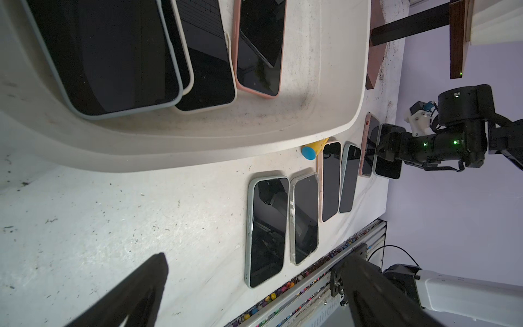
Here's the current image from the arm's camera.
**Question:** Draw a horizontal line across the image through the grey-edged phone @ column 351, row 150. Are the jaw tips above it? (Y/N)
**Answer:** N

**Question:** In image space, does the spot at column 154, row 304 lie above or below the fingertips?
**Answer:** below

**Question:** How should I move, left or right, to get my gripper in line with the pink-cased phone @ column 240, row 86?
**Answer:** left

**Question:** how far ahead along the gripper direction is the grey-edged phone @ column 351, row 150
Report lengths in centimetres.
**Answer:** ~32.9 cm

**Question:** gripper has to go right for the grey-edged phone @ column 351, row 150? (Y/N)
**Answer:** Y

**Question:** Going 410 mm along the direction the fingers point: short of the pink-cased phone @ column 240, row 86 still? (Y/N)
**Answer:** N

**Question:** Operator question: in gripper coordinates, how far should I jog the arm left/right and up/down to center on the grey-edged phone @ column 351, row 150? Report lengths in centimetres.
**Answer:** right by 22.0 cm, down by 8.4 cm

